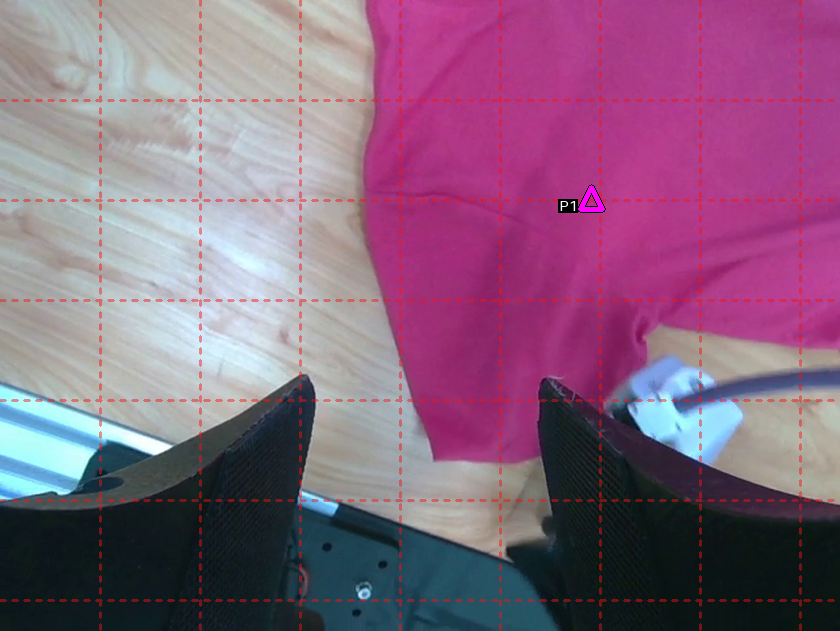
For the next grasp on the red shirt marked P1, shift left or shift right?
Right, no doubt.

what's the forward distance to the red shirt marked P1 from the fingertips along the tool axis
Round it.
Around 18cm forward.

